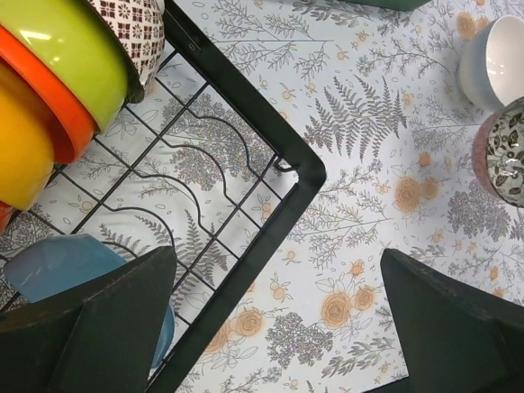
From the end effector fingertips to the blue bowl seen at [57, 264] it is 14 cm.
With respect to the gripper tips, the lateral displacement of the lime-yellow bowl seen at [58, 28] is 12 cm to the left.
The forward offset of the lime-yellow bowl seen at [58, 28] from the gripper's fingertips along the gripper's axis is 11 cm.
